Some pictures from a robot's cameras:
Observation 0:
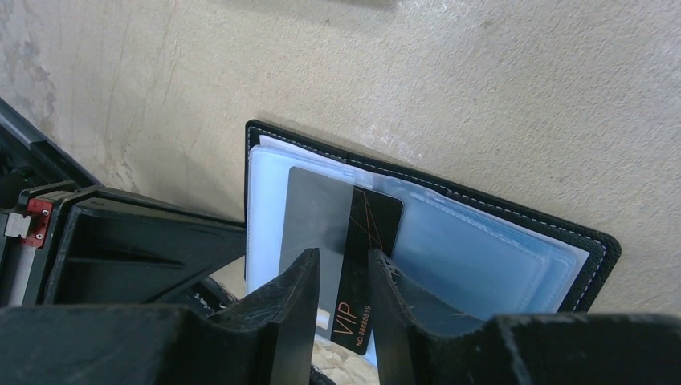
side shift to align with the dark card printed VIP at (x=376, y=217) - 0.6in to the right
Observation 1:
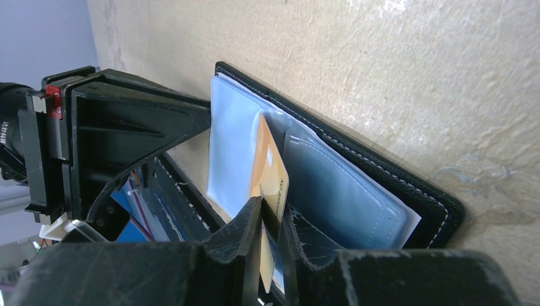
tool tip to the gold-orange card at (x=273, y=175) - 1.2in
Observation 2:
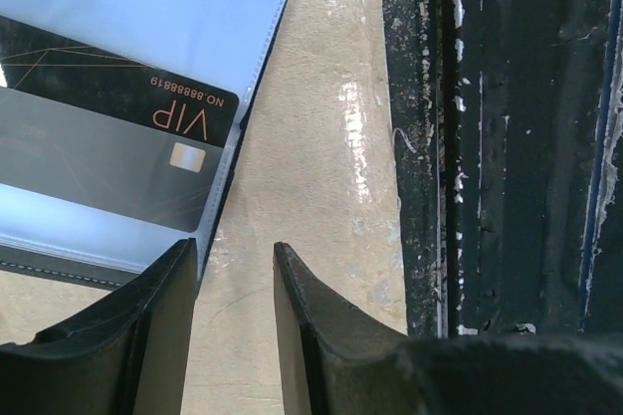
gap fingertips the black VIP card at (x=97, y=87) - 2.8in
